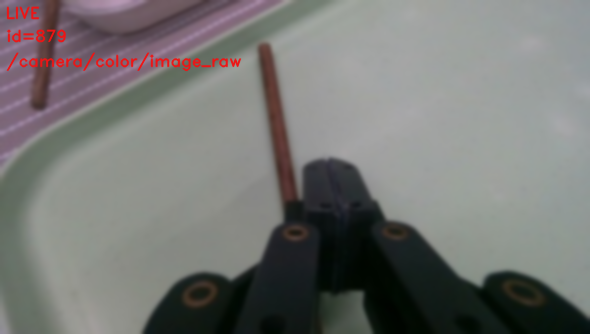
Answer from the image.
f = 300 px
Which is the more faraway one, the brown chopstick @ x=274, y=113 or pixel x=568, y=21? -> pixel x=568, y=21
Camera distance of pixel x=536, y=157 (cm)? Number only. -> 12.2
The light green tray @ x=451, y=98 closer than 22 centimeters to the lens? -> yes
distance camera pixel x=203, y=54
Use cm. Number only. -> 13.8
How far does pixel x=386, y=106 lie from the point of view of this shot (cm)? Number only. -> 13.4
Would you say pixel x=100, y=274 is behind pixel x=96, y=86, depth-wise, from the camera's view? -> no
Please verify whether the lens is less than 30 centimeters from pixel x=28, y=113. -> yes
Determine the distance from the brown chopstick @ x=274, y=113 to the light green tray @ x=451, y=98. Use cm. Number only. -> 8.0
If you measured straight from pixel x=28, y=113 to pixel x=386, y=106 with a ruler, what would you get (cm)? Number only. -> 16.2
